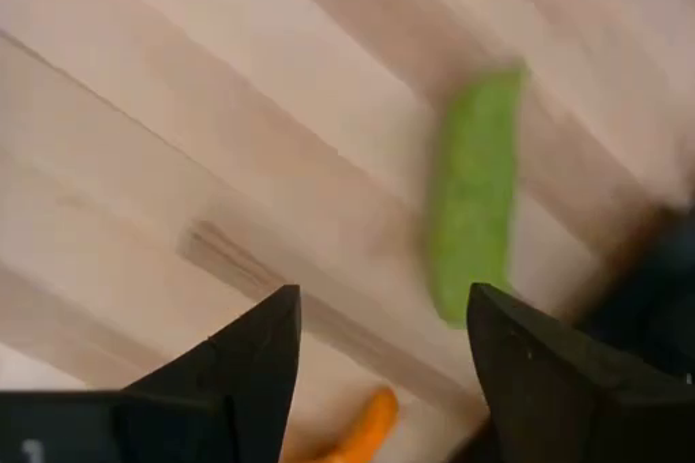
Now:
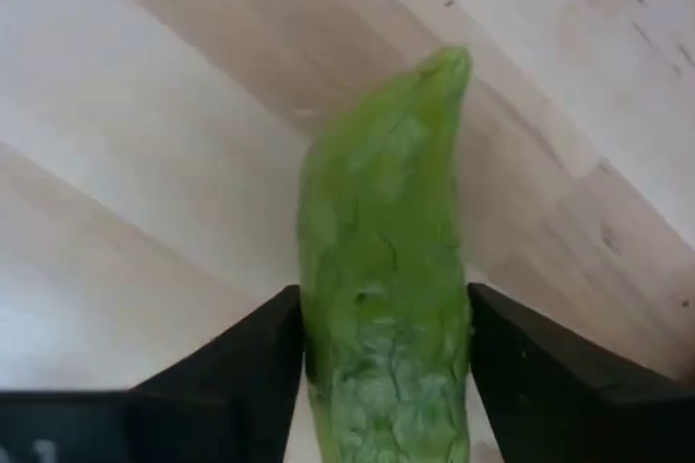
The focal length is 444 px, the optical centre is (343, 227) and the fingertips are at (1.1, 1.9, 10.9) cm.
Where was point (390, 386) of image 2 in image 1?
[476, 206]
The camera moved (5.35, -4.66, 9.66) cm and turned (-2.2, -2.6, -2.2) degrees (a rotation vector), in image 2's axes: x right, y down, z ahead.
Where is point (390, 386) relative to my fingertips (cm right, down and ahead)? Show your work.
In image 1: (476, 206)
Lens distortion: small
Without the rotation = (476, 206) rotated by (2.2, 2.6, 2.2) degrees = (500, 194)
Shift in y = 194 - 386 = -192 px
Pixels from centre = 194 - 227 = -33 px
Depth = (focal length · move down - pixels from centre · move ahead) / shift = (444 · (-4.66) - (-33) · 9.66) / (-192) = (-2069.04 - (-318.78)) / (-192) = -1750.26 / (-192) = 9.1 cm
Right of the camera = (x - centre x) · depth / focal length = (390 - 343) · 9.1 / 444 = 1.0 cm
Down from the camera = (y - centre y) · depth / focal length = (386 - 227) · 9.1 / 444 = 3.3 cm
From the fingertips = (right, down, depth) - fingertips = (1.0, 3.3, 9.1) - (1.1, 1.9, 10.9) = (-0.1, 1.4, -1.8) cm
Between the fingers? yes
